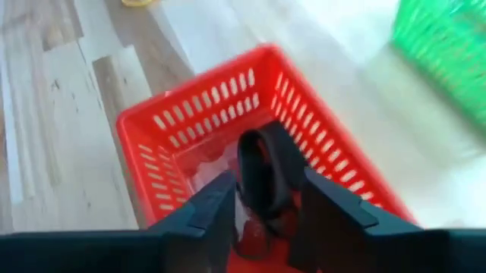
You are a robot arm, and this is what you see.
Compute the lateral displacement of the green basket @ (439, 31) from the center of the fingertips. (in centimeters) Best guess: 12.6cm right.
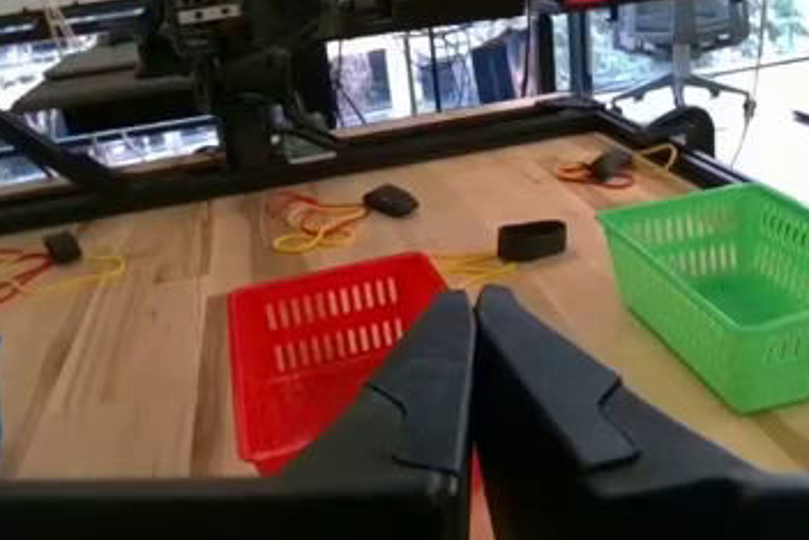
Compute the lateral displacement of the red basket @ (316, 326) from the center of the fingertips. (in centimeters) Best guess: 6.1cm left.
